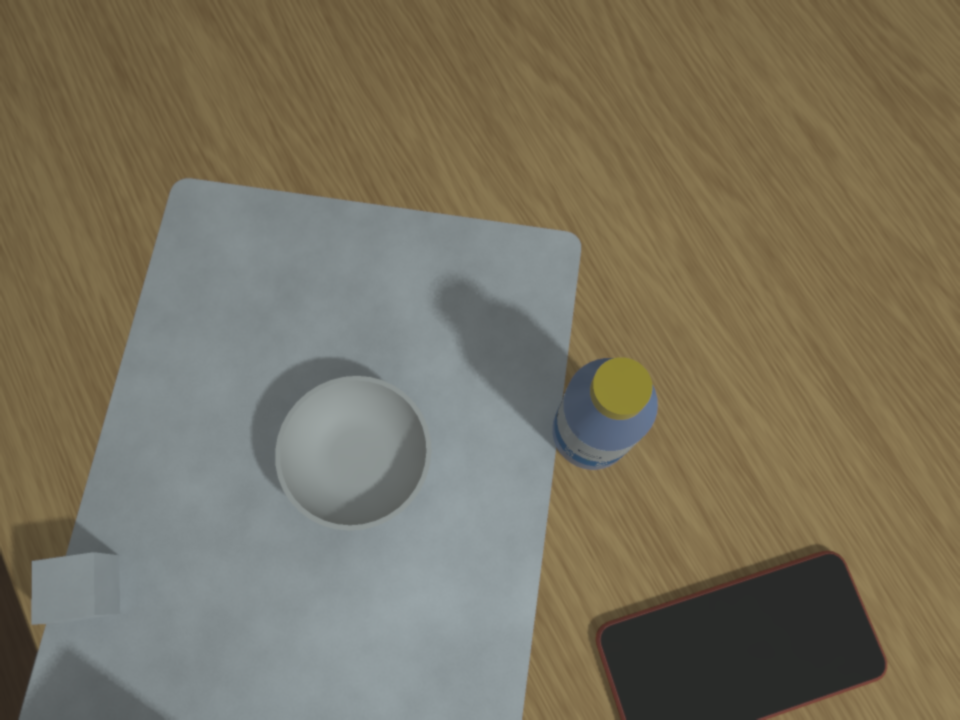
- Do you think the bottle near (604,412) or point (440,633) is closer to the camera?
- The bottle near (604,412).
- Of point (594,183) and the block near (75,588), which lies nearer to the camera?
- The block near (75,588).
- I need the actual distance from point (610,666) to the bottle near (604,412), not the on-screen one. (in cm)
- 16 centimeters.
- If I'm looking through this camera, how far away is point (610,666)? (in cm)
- 48 centimeters.
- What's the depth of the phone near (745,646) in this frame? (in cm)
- 48 centimeters.
